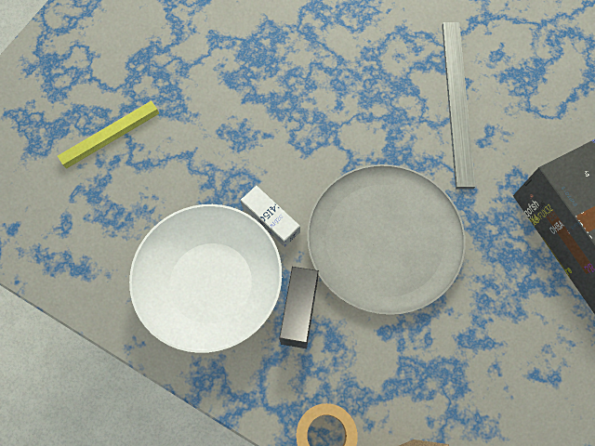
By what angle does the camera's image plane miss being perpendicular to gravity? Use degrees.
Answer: 19
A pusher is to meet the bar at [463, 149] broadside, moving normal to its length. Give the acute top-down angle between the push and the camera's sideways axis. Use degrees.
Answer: 3
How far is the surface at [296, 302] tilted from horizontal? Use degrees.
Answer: 0
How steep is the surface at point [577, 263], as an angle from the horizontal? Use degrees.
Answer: 90
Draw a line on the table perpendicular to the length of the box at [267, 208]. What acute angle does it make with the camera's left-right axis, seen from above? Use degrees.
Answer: 43
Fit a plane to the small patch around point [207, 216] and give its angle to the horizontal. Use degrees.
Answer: 51
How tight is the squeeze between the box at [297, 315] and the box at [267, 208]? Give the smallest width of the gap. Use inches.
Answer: 1
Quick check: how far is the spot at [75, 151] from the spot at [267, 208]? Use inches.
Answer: 8
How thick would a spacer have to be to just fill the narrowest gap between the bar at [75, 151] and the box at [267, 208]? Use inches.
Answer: 5
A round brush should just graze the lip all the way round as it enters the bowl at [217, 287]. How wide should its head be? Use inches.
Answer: 5
